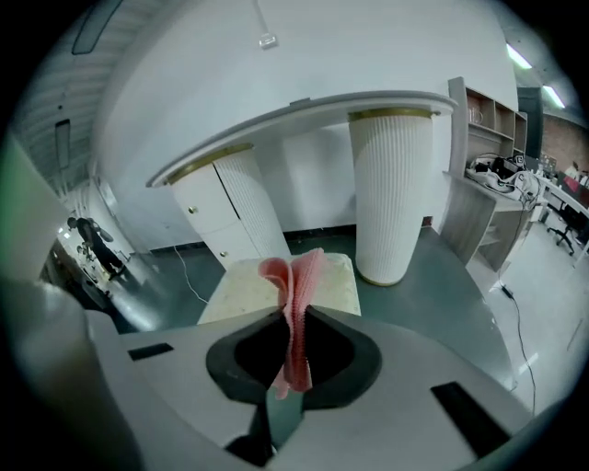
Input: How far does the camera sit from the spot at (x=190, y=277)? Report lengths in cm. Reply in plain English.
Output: The camera is separated from the spot at (x=190, y=277) by 109.7 cm.
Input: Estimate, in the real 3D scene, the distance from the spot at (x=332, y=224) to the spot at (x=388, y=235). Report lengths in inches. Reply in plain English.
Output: The spot at (x=332, y=224) and the spot at (x=388, y=235) sit about 21.7 in from each other.
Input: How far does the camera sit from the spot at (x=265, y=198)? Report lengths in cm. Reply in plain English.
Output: The distance from the camera to the spot at (x=265, y=198) is 61.2 cm.
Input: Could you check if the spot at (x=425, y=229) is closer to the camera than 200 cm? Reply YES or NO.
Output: YES
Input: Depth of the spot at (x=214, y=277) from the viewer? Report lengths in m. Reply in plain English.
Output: From the lens, the spot at (x=214, y=277) is about 1.030 m away.
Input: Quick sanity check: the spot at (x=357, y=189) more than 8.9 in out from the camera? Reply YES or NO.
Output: YES
